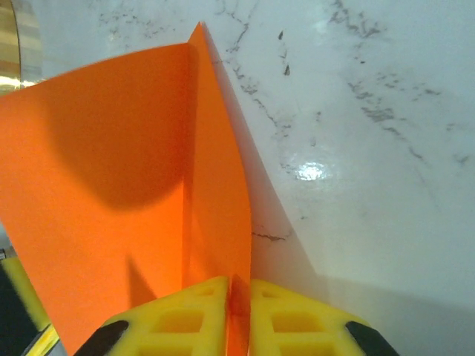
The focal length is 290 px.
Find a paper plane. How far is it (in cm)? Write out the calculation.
Position in the image: (111, 170)
Endpoints: (16, 251), (246, 182)
Size in the image = √((246 - 16)² + (251 - 182)²) = 240 px
Actual size ≈ 8.2 cm
Distance from the camera = focal length × actual size / size in the image = 290 × 8.2 / 240 = 9.9 cm
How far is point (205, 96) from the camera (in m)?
0.102
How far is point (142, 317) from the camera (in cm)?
6.6
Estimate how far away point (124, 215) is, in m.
0.105
